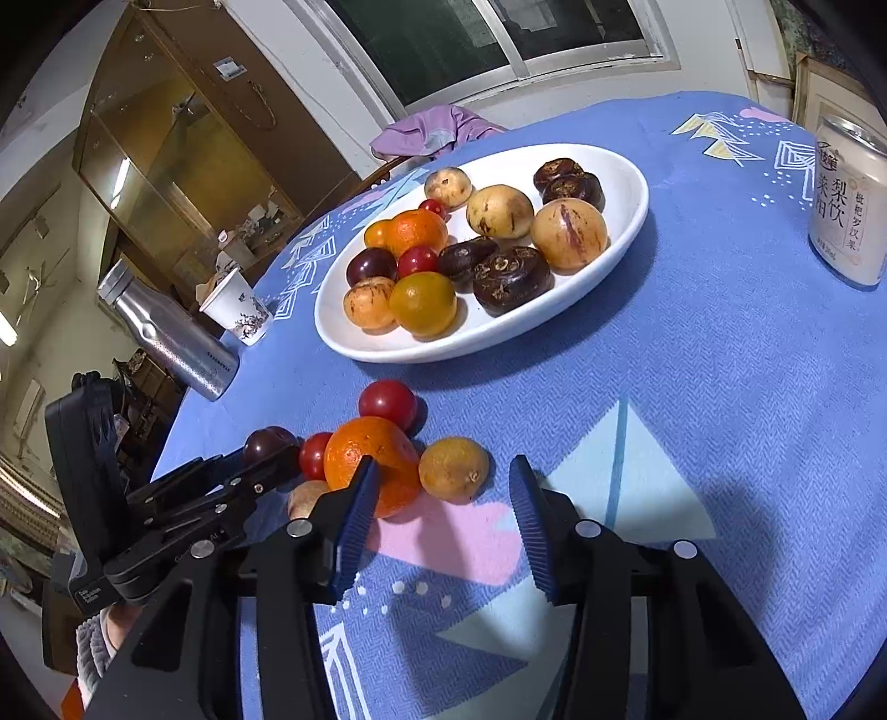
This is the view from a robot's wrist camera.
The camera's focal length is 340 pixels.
Would placing the paper cup at (232, 303) require less free space than placing the small brown-yellow fruit at (454, 468)? no
Suppose the wrist-camera picture is spun 180 degrees. Of the small brown-yellow fruit at (454, 468) or the paper cup at (232, 303), which ends up closer to the image's bottom? the paper cup
To shift a digital zoom from framing the small brown-yellow fruit at (454, 468) to framing the paper cup at (232, 303), which horizontal direction must the view pan in the image, left or right? left
If a sensor reports each object's distance from the lens in meters, which reading would be higher, the paper cup at (232, 303) or the small brown-yellow fruit at (454, 468)? the paper cup
Would the small brown-yellow fruit at (454, 468) overhang the gripper more than the paper cup at (232, 303) does? no
After a horizontal flip of the picture, would the small brown-yellow fruit at (454, 468) sit further to the left or right than the paper cup at (232, 303)? left
